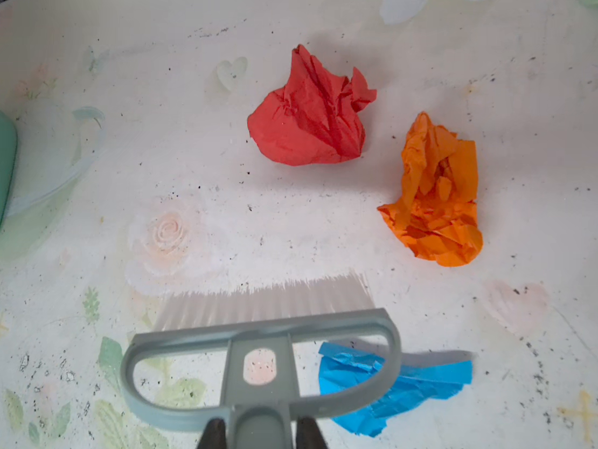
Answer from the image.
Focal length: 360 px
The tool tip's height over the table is 18.9 cm.
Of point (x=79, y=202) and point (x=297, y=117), point (x=297, y=117) is higher.
